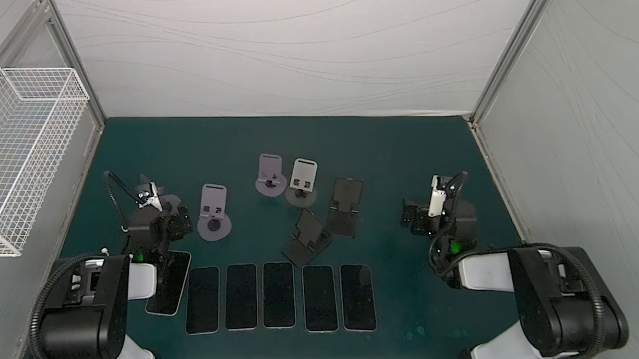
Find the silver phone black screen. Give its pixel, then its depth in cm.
(202, 313), 84.9 cm
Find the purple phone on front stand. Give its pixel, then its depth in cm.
(241, 294), 87.6 cm
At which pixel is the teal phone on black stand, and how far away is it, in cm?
(319, 319), 85.0 cm
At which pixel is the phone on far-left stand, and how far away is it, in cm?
(279, 281), 90.0 cm
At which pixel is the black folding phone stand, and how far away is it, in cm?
(311, 237), 89.3 cm
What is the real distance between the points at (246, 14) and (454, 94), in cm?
67.7
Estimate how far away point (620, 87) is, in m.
0.77
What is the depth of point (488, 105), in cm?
121.7
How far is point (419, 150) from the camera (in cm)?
120.1
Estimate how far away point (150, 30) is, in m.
1.03
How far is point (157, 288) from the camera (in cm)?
69.7
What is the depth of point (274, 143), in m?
1.21
